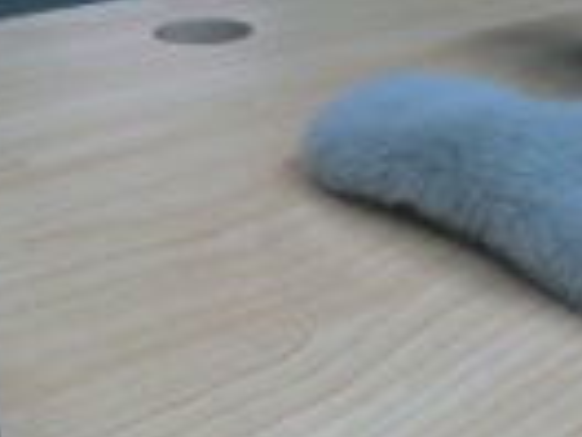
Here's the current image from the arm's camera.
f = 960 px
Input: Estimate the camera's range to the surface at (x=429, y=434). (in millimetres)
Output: Roughly 206 mm.
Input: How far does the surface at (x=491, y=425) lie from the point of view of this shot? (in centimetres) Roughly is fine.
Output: Around 21 cm.
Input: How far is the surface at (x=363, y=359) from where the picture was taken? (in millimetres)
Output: Its depth is about 233 mm.
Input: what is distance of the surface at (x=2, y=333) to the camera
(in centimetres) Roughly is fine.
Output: 25 cm or so.
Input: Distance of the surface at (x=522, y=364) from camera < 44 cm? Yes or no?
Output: yes
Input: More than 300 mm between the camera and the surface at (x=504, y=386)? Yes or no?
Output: no
